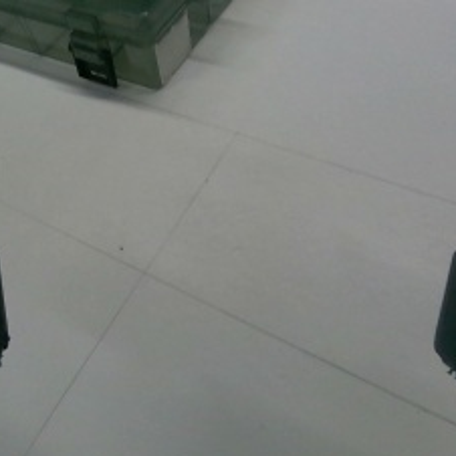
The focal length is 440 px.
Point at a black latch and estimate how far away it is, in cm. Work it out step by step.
Position in the image: (89, 47)
Edge pixels: (84, 33), (101, 83)
Apparent span = √((101 - 84)² + (83 - 33)²) = 53 px
Real span ≈ 3.0 cm
Depth = focal length × real span / apparent span = 440 × 3.0 / 53 = 24.9 cm
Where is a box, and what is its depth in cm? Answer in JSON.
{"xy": [128, 39], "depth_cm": 23.1}
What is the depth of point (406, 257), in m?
0.190
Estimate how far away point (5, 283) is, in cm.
21.2
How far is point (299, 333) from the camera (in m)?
0.180
